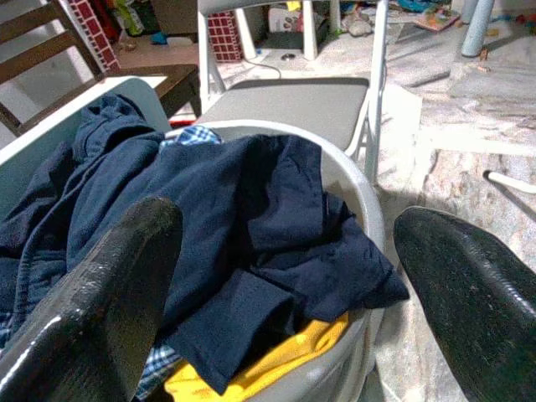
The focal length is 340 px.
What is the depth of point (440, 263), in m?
0.08
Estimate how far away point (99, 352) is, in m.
0.06
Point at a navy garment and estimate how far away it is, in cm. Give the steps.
Position in the image: (276, 253)
Opposite edges: (176, 351), (241, 138)
Size in the image = sqrt((241 - 176)^2 + (351 - 138)^2) = 223 px
Physical size ≈ 12.4 cm
Distance from the camera = focal length * physical size / size in the image = 340 * 12.4 / 223 = 18.9 cm
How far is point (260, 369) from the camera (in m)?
0.18
